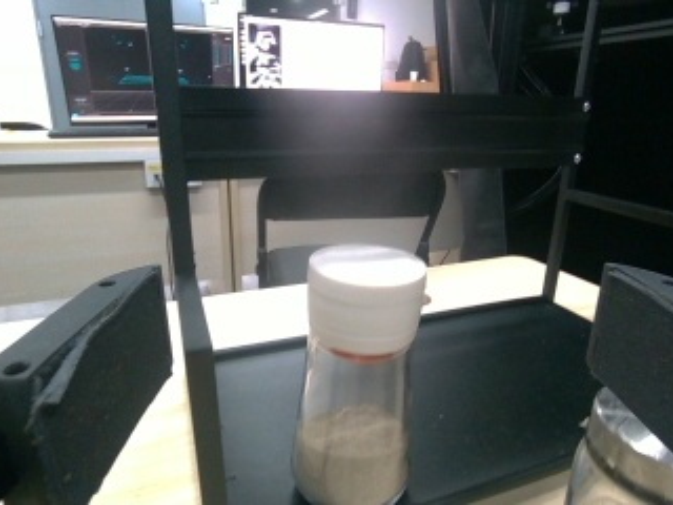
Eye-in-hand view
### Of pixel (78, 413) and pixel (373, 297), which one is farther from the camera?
Pixel (373, 297)

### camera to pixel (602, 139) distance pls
Around 136.4 cm

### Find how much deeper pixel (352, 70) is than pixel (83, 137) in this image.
Around 46.2 cm

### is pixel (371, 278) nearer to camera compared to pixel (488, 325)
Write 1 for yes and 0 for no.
1

